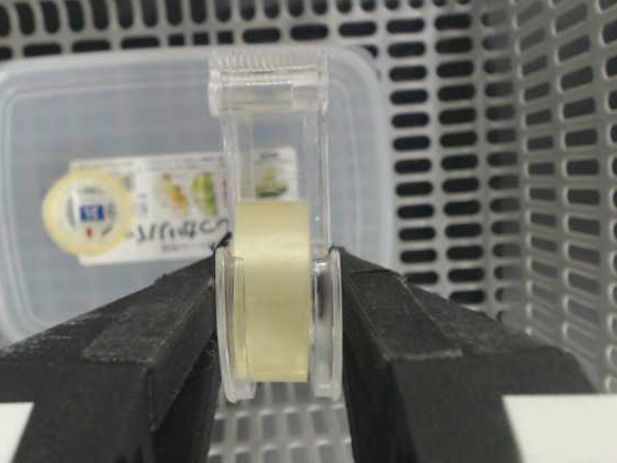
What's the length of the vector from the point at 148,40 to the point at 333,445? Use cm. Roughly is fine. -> 27cm
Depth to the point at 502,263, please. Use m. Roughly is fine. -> 0.45m
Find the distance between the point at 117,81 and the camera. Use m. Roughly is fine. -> 0.35m
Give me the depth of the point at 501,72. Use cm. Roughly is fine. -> 44cm
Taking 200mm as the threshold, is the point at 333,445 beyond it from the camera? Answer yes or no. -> yes
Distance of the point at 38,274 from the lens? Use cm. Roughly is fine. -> 36cm
